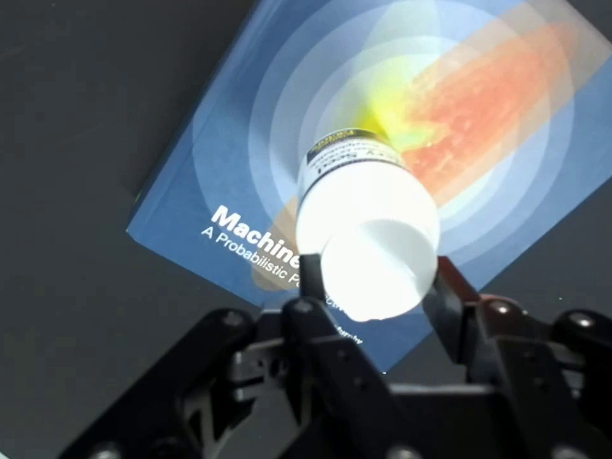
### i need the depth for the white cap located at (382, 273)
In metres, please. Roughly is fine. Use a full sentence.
The camera is separated from the white cap located at (382, 273) by 0.16 m.

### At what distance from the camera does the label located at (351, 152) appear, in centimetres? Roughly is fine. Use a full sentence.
The label located at (351, 152) is at a depth of 19 cm.

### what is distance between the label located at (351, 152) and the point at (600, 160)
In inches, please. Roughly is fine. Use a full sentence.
In the real scene, the label located at (351, 152) and the point at (600, 160) are separated by 6 in, point to point.

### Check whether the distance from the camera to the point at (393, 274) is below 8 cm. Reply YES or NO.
NO

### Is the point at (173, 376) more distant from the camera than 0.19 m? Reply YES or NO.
NO

